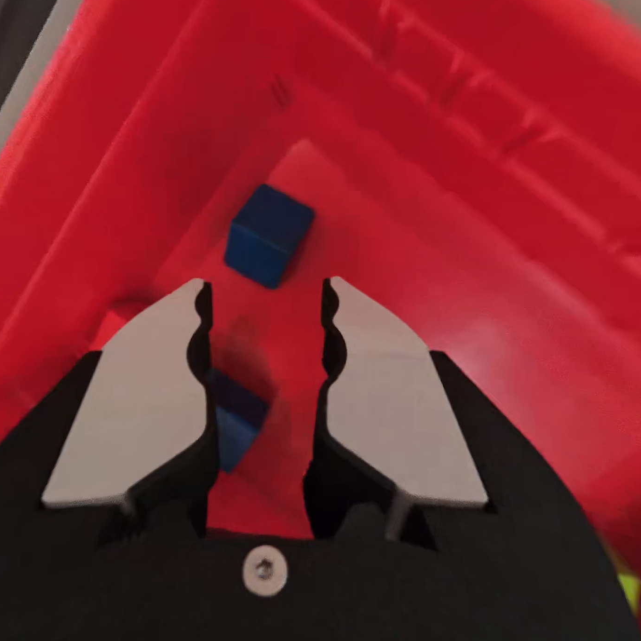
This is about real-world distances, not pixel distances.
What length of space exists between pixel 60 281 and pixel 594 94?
16.4 centimetres

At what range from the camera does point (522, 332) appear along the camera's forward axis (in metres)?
0.186

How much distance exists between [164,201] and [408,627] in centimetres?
15.4

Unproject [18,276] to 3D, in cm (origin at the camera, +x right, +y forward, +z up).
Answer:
(-10.0, 11.0, 1.5)

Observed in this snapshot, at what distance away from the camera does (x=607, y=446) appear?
19.4cm

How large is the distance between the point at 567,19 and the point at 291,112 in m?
0.121

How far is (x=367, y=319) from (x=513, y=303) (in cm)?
10.6

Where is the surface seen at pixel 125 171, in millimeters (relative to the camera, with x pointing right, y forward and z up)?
(-67, 118, 51)

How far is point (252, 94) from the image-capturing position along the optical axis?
148mm

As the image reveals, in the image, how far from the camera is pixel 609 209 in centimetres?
11.6

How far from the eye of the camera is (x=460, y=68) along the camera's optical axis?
0.102 m

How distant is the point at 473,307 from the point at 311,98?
0.397 ft

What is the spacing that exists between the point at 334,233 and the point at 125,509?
14.8cm

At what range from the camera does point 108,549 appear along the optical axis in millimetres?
48

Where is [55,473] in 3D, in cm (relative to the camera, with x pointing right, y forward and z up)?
(-4.6, 6.0, -2.6)

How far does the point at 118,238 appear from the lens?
0.140 metres

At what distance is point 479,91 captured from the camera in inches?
4.14

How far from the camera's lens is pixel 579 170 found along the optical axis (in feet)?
0.357
